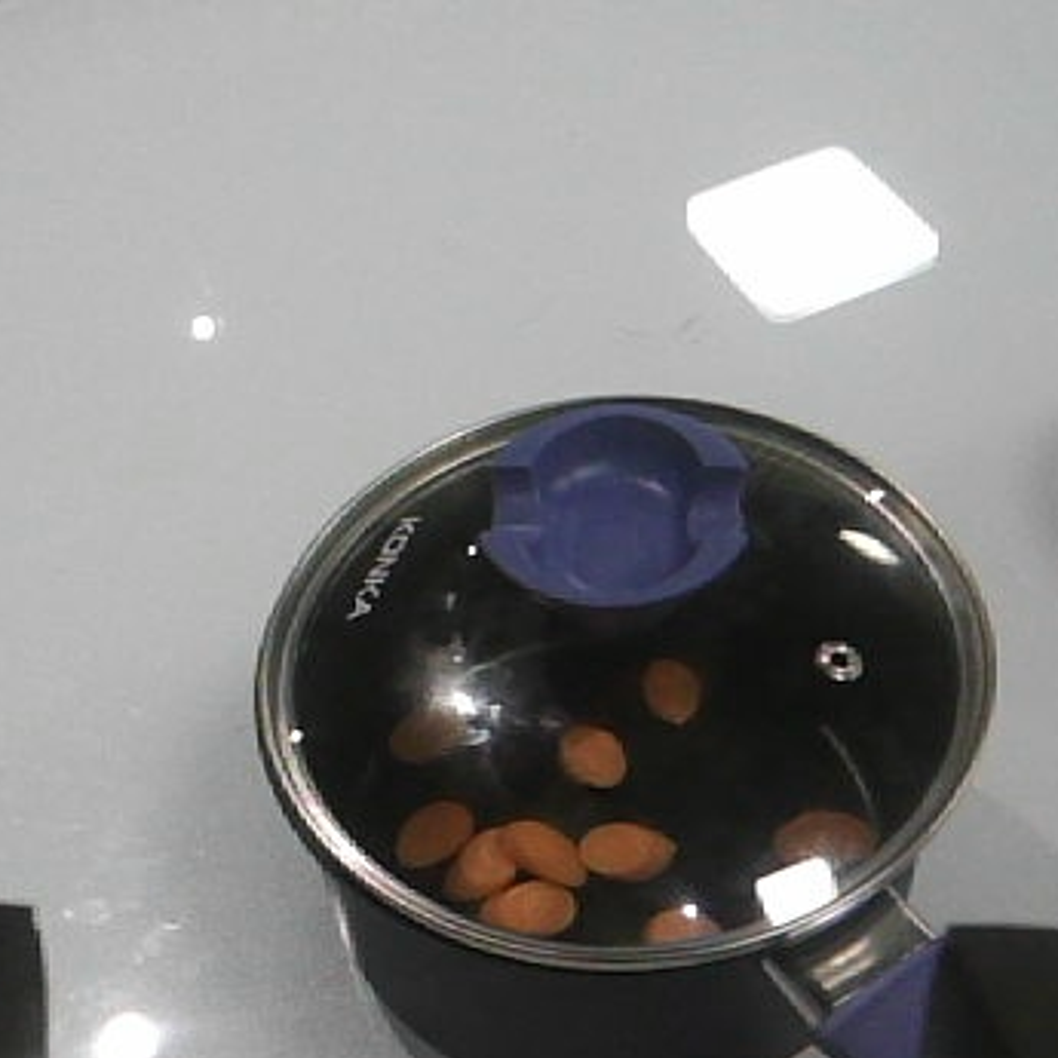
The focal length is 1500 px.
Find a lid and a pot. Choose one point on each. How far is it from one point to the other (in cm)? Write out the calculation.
Lid: pixel (630, 722), depth ≈ 39.4 cm
Pot: pixel (568, 995), depth ≈ 32.9 cm
Gap across the image ≈ 6.0 cm
Depth gap = 39.4 − 32.9 = 6.5 cm
Straight-line distance = √(gap across the image² + depth gap²) = √(6.0² + 6.5²) = 8.8 cm
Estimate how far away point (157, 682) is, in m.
0.487
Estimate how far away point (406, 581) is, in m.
0.388
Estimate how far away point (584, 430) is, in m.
0.340
